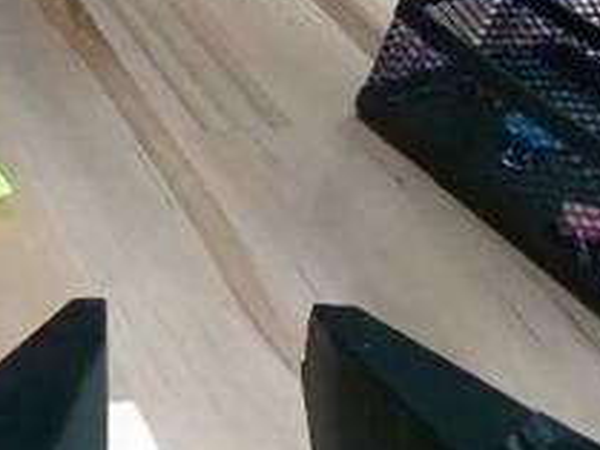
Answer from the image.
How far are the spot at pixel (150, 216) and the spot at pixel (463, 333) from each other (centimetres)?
7.7
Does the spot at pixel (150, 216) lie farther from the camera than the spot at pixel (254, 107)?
No
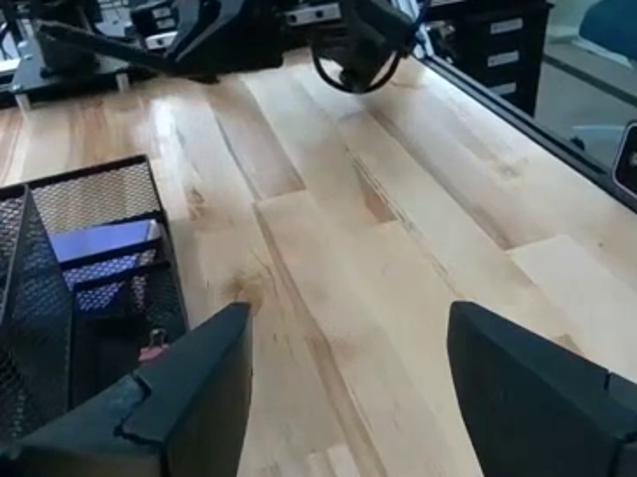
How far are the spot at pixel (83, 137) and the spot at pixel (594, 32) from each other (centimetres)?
156.4
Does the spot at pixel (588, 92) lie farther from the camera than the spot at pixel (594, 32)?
Yes
